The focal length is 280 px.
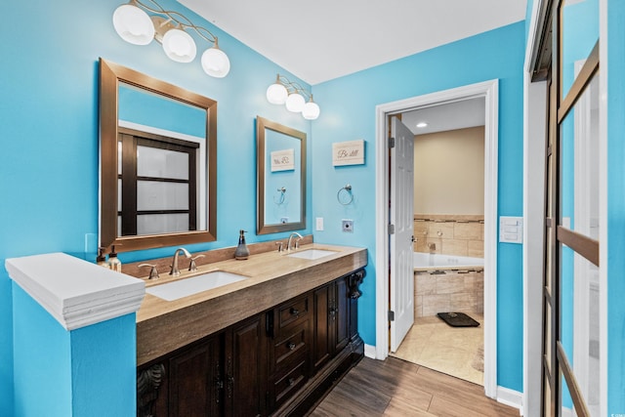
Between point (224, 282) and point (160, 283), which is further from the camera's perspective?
point (224, 282)

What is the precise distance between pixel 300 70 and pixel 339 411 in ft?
8.39

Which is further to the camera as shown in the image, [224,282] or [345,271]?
[345,271]

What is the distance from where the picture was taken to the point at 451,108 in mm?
3240

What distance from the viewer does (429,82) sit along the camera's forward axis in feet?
6.99

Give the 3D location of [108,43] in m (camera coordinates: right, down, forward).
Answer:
(-0.98, -0.79, 1.36)

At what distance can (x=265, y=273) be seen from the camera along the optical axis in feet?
5.08

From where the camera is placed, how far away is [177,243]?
1620mm

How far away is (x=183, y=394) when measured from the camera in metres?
1.12

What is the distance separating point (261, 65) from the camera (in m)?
2.19

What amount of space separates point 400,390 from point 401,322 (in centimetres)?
72

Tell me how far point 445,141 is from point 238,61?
3.43 metres

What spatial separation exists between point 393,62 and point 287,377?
2.38 metres

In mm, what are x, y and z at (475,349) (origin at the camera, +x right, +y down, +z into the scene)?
(1412, 1221, 2467)

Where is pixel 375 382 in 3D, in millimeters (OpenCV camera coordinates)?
(448, 1237, 2021)

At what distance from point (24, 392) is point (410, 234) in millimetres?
2784

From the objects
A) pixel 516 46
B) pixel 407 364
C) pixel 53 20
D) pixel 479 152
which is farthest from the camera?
pixel 479 152

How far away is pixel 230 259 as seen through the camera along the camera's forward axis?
6.28 feet

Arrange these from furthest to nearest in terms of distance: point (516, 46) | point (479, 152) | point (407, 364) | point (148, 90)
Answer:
1. point (479, 152)
2. point (407, 364)
3. point (516, 46)
4. point (148, 90)

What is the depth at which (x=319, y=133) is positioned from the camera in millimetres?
2682

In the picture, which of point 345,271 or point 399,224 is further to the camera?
point 399,224

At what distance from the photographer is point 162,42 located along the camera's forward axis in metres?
1.47

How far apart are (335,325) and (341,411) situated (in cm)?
52
